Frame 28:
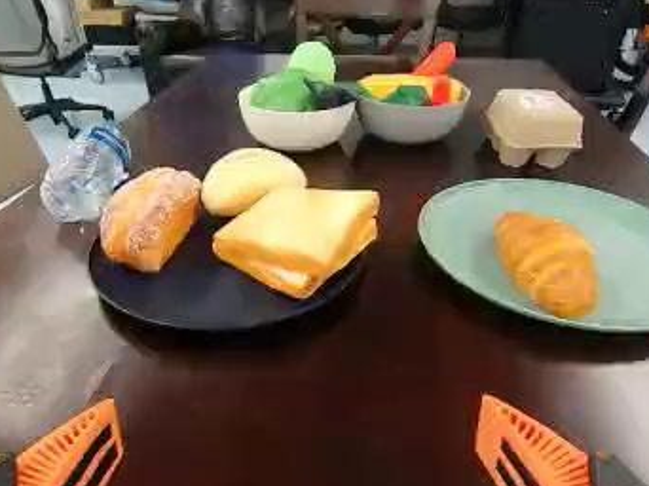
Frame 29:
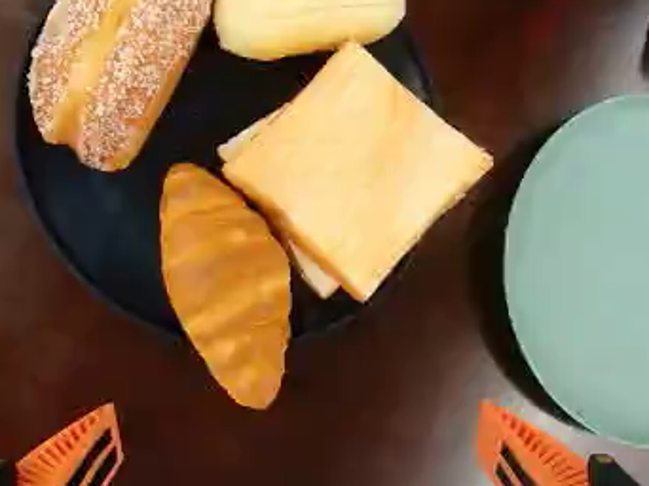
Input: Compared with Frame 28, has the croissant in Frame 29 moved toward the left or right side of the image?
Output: left
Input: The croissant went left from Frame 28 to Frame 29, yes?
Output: yes
